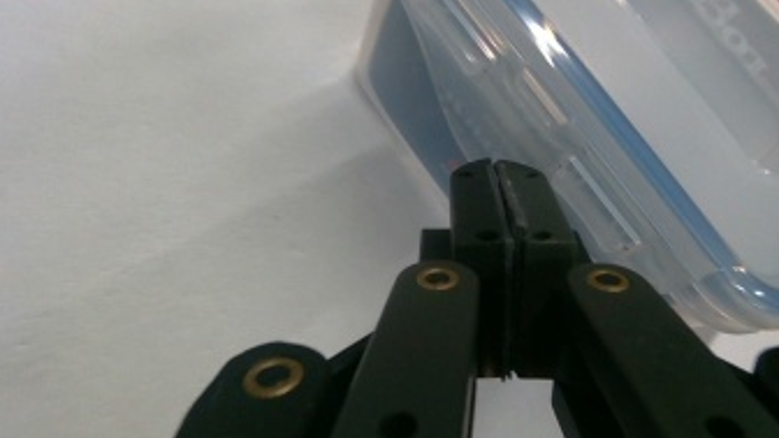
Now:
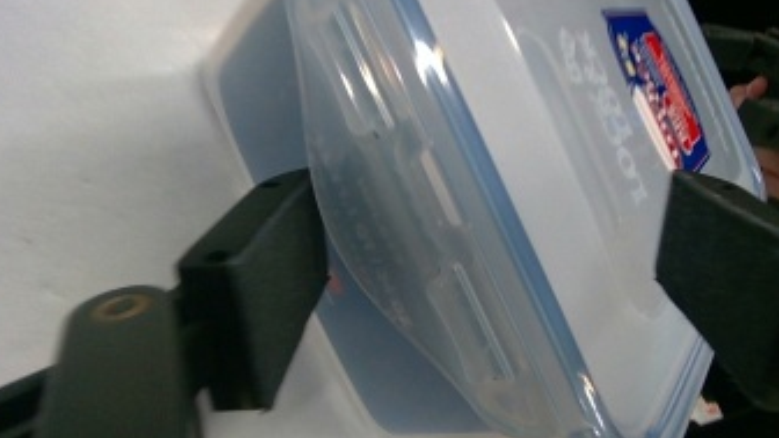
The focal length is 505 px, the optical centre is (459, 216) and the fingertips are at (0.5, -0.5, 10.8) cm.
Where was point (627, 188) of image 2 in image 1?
[739, 63]
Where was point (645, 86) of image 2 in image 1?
out of view
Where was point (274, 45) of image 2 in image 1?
[400, 32]
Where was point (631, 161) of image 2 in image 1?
[742, 37]
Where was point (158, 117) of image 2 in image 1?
[335, 116]
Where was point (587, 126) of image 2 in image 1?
[683, 15]
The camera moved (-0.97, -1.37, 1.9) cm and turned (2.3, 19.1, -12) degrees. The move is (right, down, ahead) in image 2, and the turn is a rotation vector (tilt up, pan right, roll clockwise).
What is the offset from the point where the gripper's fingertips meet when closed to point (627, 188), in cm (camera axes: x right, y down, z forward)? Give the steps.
Match in image 1: (739, 63)
Lens distortion: small
Without the rotation = (739, 63) rotated by (-2.3, -19.1, 12) degrees = (566, 139)
Parallax in x = 566 - 627 = -61 px
Pixels from centre = 566 - 459 = 107 px
Depth = (focal length * move right - pixels from centre * move ahead) / parallax = (505 * (-0.97) - 107 * 1.9) / (-61) = (-489.85 - 203.3) / (-61) = -693.15 / (-61) = 11.4 cm
Right of the camera = (x - centre x) * depth / focal length = (627 - 459) * 11.4 / 505 = 3.8 cm
Down from the camera = (y - centre y) * depth / focal length = (188 - 216) * 11.4 / 505 = -0.6 cm
From the fingertips = (right, down, depth) - fingertips = (3.8, -0.6, 11.4) - (0.5, -0.5, 10.8) = (3.3, -0.1, 0.6) cm
Between the fingers? maybe
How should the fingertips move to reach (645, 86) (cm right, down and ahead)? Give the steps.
Match in image 1: out of view, so can't triangulate
Depth ~ 13.6 cm
Right of the camera = (x - centre x) * depth / focal length = (645 - 459) * 13.6 / 505 = 5.0 cm
Down from the camera = (y - centre y) * depth / focal length = (86 - 216) * 13.6 / 505 = -3.5 cm
From the fingertips = (right, down, depth) - fingertips = (5.0, -3.5, 13.6) - (0.5, -0.5, 10.8) = (4.5, -3.0, 2.8) cm
Between the fingers? no
